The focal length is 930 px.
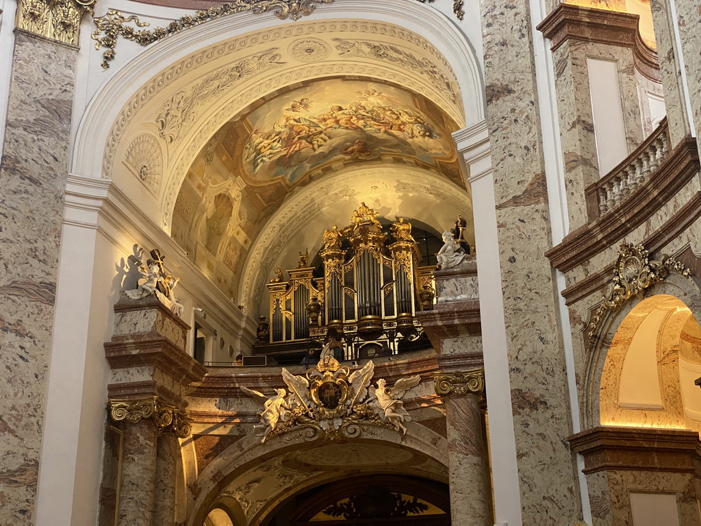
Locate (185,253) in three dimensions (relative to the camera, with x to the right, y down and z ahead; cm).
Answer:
(-267, -15, 1512)

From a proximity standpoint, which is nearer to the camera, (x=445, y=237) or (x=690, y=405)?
(x=690, y=405)

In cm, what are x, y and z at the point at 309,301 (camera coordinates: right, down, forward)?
(-75, 70, 1695)

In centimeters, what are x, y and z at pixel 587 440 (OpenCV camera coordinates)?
(222, 166, 873)

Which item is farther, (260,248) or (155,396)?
(260,248)

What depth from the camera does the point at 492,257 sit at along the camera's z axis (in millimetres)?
10492

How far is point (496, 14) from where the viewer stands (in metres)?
11.3

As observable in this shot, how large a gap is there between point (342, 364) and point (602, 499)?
6.40 m

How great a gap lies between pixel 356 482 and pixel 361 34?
834cm

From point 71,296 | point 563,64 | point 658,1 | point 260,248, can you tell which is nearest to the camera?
point 658,1

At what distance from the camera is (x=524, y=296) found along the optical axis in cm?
977

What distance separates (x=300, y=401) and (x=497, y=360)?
4944 mm

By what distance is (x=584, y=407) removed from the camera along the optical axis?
8.89 m

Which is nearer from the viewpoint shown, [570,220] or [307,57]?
[570,220]

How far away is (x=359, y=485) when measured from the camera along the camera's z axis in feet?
57.4

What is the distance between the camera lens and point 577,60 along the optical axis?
405 inches

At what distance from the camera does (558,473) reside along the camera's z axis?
8.96 m

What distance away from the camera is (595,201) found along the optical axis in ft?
30.9

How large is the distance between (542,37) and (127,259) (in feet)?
21.9

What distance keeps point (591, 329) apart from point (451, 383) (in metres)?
3.21

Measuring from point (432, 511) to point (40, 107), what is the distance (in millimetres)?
9925

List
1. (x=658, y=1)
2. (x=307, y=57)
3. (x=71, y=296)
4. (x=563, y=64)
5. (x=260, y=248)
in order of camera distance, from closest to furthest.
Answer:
(x=658, y=1) → (x=563, y=64) → (x=71, y=296) → (x=307, y=57) → (x=260, y=248)

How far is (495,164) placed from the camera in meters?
10.5
